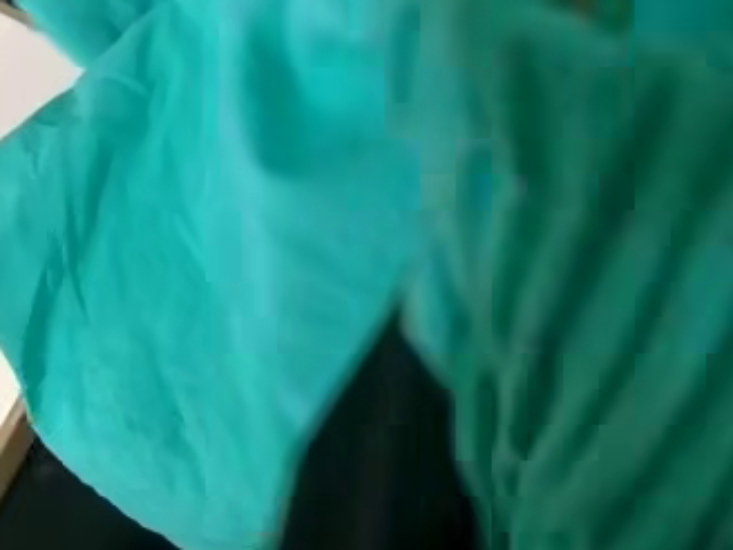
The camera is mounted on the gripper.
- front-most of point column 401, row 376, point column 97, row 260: point column 401, row 376
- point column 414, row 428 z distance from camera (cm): 6
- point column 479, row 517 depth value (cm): 6
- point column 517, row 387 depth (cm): 6
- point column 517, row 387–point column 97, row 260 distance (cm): 15
